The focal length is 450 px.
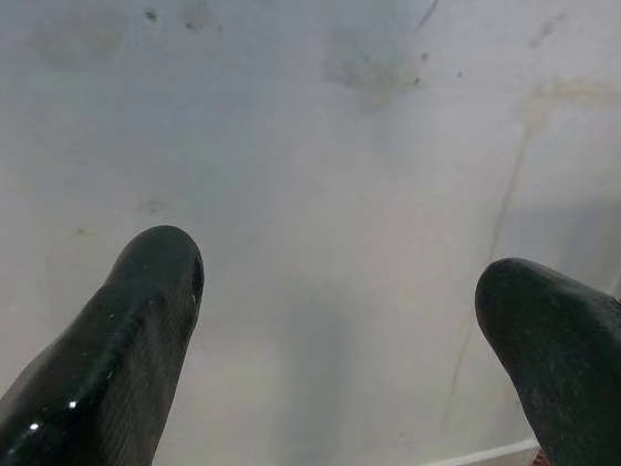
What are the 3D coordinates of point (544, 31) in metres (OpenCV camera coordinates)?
(0.263, -0.226, 0.505)

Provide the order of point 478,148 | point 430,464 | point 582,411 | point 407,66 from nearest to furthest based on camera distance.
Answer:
point 582,411
point 407,66
point 478,148
point 430,464

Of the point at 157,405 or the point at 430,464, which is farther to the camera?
the point at 430,464

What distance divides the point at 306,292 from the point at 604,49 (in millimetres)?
470

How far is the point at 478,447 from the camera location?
88.7cm

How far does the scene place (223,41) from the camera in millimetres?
418

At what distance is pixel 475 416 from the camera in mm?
835

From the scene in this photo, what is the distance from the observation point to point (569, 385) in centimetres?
7.4

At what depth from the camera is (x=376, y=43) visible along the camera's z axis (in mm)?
458

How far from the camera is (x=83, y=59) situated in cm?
39.4

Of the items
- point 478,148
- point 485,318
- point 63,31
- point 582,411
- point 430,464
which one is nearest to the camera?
point 582,411

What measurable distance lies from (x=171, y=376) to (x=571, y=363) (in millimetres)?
69

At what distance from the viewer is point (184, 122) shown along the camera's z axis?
44.2 cm

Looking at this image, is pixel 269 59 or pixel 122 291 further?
pixel 269 59

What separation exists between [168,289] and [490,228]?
616mm

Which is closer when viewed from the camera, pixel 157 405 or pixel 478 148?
pixel 157 405

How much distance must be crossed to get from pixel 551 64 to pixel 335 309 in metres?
0.401

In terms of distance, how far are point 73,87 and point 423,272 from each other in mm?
472

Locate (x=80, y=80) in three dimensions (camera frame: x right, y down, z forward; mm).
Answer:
(-204, -135, 401)

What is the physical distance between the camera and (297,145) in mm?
485

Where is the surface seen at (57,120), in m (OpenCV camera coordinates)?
(-0.230, -0.102, 0.411)

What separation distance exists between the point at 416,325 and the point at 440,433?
29.1 cm

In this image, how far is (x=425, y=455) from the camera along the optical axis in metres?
0.851
